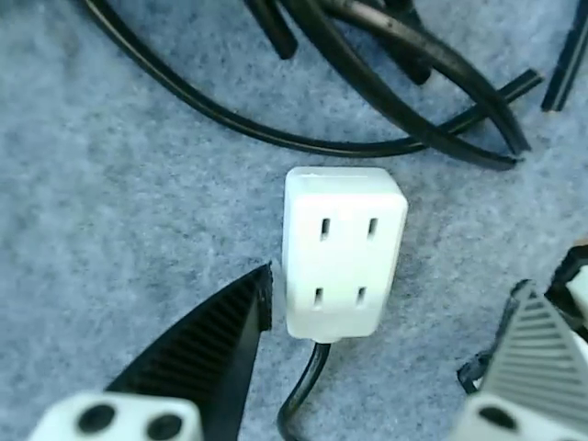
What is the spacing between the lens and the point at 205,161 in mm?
110

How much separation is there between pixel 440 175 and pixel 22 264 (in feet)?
0.404

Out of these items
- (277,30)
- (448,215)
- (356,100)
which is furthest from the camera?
(448,215)

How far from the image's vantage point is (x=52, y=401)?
15.2cm

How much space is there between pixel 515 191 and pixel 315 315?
7.1 centimetres

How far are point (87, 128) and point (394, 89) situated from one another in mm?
78

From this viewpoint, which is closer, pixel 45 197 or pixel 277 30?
pixel 277 30

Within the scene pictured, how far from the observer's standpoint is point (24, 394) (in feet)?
0.489

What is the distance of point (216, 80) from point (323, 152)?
0.106 feet

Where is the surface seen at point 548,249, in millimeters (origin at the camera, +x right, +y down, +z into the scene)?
(84, 9, 137)

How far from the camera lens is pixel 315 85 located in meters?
0.103

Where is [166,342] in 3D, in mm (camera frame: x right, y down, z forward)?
(-28, 27, 93)

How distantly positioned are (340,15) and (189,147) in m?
0.050

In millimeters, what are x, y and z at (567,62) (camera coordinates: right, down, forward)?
(69, -40, 105)

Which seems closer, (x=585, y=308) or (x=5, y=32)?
(x=5, y=32)

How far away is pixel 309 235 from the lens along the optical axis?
0.104 m

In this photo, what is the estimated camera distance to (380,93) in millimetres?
86

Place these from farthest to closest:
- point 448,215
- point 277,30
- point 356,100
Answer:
point 448,215 > point 356,100 > point 277,30

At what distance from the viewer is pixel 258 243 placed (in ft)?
0.411

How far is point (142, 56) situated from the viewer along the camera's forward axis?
94 mm

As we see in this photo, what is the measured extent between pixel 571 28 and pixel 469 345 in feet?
0.362

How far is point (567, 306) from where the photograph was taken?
14.3 cm
